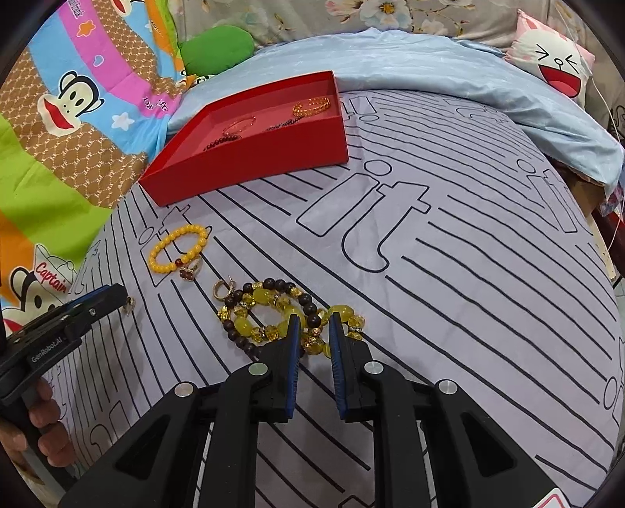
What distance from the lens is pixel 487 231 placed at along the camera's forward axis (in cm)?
14.5

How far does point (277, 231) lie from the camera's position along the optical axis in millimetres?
188

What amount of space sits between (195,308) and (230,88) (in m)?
0.51

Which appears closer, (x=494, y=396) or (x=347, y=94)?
(x=494, y=396)

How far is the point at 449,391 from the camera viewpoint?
0.06 m

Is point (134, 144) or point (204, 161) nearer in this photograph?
point (204, 161)

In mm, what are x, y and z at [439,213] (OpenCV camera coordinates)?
(96, -38, 164)

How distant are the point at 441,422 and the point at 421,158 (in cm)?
22.1

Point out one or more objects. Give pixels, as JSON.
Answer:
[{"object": "yellow-and-dark bead bracelet", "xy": [270, 312]}]

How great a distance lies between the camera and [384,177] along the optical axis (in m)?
0.20

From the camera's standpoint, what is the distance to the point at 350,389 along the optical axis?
7.1 centimetres

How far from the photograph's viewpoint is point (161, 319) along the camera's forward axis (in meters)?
0.17

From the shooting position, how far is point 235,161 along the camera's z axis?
0.697ft

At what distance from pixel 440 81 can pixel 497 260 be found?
0.35 meters

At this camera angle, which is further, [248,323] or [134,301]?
[134,301]

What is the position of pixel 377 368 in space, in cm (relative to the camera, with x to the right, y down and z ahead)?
(2.2, 3.6, 7.5)

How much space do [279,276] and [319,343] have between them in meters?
0.06

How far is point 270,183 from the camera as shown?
22.6 centimetres
